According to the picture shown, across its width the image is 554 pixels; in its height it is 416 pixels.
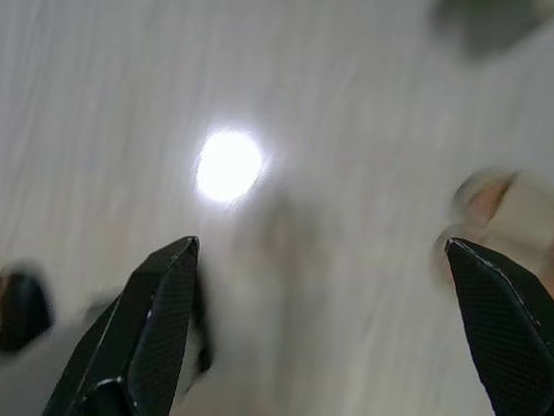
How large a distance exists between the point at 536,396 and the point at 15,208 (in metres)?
0.711

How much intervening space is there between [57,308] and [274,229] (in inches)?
13.34

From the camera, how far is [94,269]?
638 mm

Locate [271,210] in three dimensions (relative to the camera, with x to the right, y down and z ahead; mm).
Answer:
(-8, 3, 645)

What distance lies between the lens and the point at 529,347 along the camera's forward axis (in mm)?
75

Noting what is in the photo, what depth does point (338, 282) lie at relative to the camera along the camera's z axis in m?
0.652

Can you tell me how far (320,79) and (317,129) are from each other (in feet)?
0.250

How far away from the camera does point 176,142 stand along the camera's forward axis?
0.630m

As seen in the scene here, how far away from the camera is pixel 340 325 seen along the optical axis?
654 mm

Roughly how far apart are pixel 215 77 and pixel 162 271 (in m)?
0.582

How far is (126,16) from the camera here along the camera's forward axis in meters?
0.612

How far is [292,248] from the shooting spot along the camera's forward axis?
650mm

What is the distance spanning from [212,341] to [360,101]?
0.428 metres

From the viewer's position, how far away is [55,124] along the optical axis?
0.625m

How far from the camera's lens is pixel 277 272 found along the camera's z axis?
2.131ft

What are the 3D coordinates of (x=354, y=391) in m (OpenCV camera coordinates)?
(0.120, 0.282, 0.654)

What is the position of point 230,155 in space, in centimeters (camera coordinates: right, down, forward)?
(-6.9, -7.8, 63.4)

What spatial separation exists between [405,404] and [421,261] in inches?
8.74
